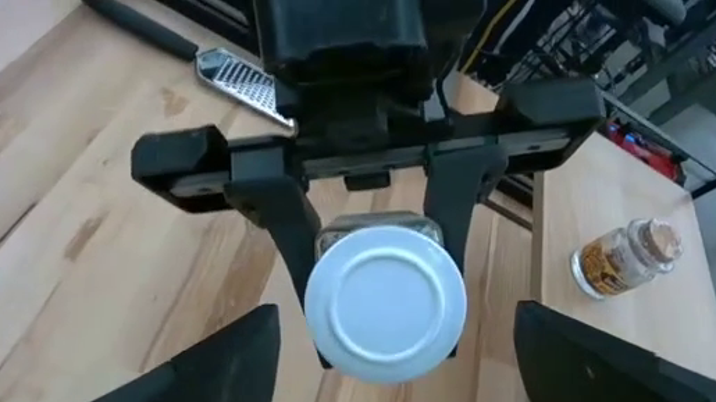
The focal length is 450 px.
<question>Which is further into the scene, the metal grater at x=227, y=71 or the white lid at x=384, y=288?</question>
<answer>metal grater</answer>
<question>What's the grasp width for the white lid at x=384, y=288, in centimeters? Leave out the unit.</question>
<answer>4.4</answer>
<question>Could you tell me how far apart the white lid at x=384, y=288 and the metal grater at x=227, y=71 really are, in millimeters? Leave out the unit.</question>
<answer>418</answer>
